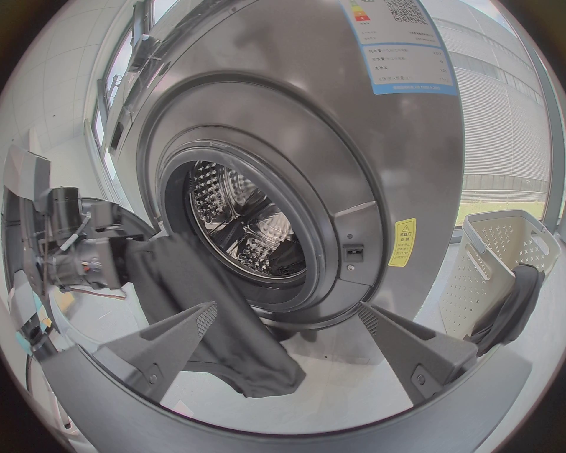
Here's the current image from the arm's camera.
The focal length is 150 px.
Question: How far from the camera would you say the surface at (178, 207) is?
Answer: 282 millimetres

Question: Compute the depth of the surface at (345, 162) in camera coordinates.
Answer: 110 millimetres

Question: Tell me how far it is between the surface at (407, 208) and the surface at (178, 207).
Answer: 367 millimetres

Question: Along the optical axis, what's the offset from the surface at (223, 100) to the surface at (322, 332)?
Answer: 163 millimetres

